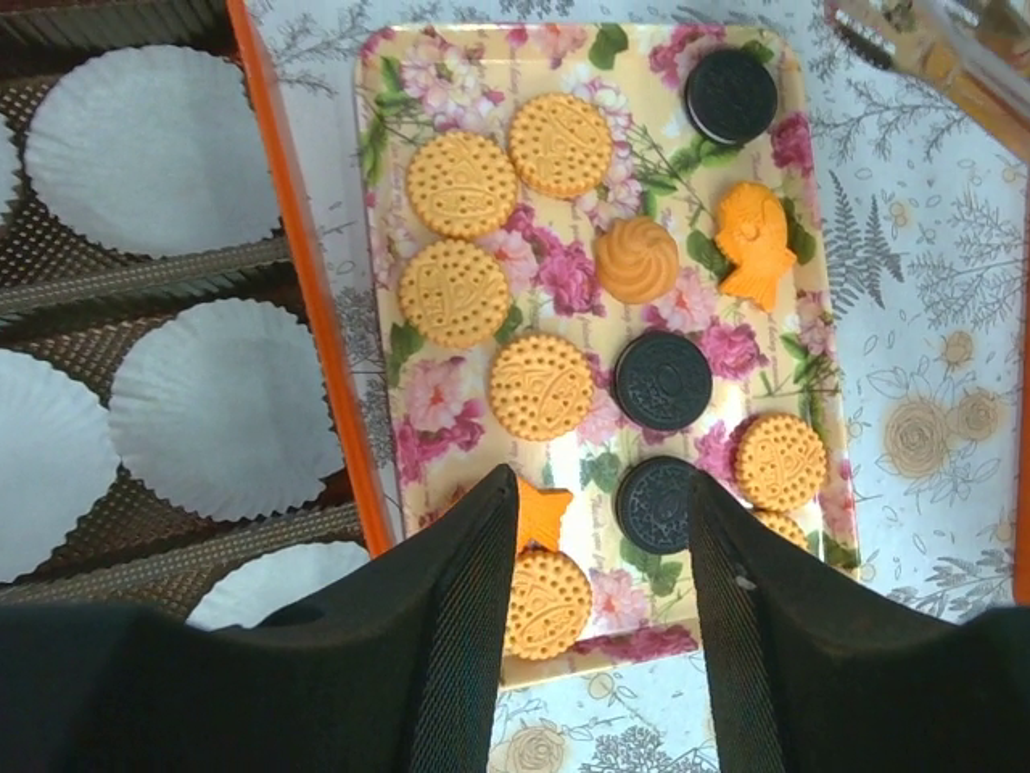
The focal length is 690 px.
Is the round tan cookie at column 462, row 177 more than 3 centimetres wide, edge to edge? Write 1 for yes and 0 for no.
1

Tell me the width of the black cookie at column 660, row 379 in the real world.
Best guess: 4.7 centimetres.

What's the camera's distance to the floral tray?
Somewhere near 31.8 centimetres.

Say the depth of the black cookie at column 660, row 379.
Looks like 32.1 centimetres.

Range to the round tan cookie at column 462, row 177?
Depth: 30.6 centimetres.

